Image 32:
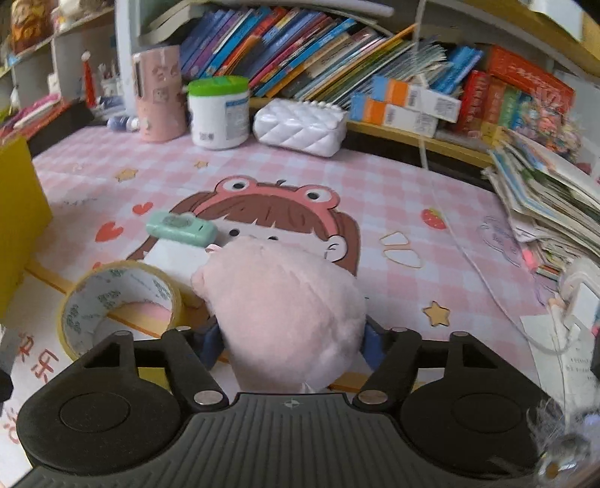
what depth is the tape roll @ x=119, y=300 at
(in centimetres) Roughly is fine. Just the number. 18
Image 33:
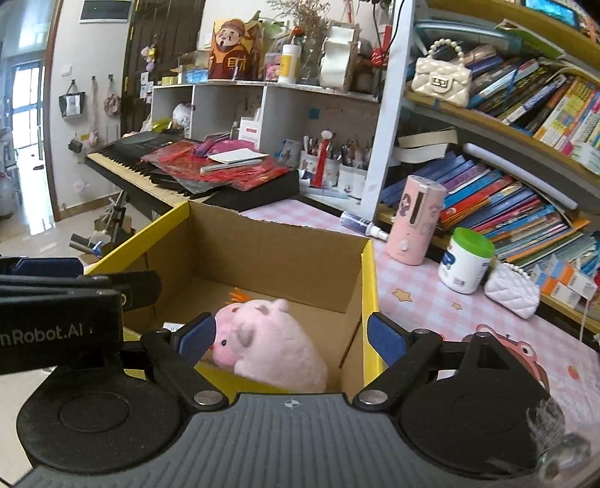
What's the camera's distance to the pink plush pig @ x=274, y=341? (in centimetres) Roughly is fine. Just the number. 20
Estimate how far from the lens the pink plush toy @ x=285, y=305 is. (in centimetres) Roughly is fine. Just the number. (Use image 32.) 10
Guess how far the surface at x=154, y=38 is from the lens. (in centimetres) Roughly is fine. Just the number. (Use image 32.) 39
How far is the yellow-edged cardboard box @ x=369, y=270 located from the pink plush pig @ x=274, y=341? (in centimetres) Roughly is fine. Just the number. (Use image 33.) 12
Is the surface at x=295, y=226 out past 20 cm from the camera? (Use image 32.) yep
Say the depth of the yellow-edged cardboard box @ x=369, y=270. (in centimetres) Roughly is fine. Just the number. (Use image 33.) 26
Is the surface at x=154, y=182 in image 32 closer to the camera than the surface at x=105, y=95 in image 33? yep
